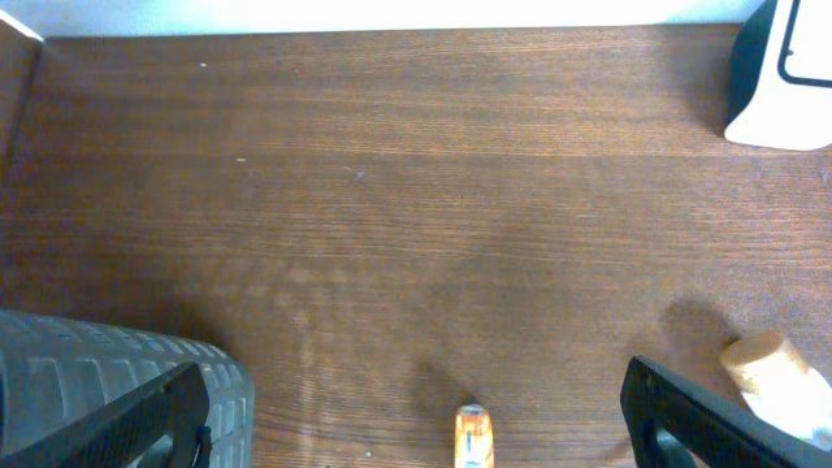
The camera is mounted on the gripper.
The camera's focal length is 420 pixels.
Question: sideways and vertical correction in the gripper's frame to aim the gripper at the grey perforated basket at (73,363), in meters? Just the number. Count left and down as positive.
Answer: [+0.145, +0.055]

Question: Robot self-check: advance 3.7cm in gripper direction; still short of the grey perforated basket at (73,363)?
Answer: Yes

